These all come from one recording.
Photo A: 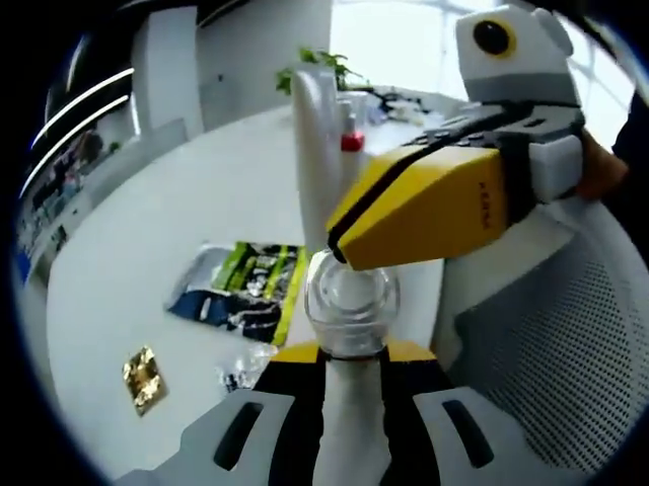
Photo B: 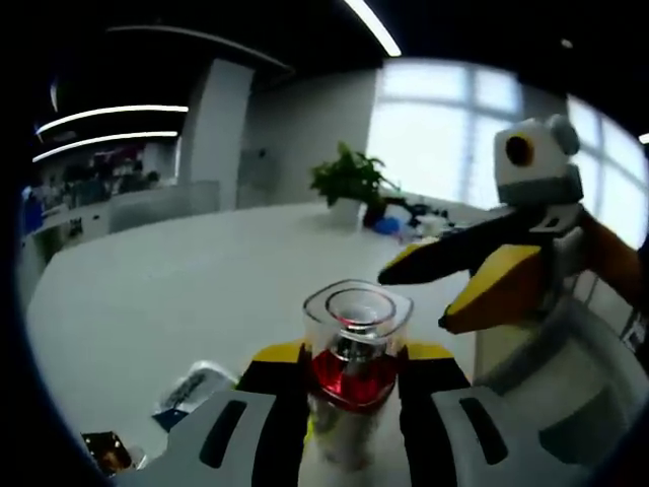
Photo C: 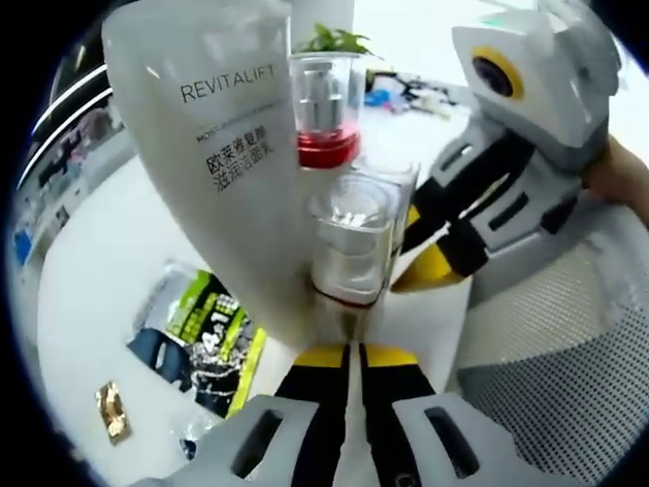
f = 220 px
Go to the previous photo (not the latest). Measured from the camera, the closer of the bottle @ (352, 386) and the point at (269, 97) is the bottle @ (352, 386).
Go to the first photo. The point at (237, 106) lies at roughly 82.8 inches from the camera.
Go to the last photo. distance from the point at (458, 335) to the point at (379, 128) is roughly 20.0 inches
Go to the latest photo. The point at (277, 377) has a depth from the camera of 5.2 inches.
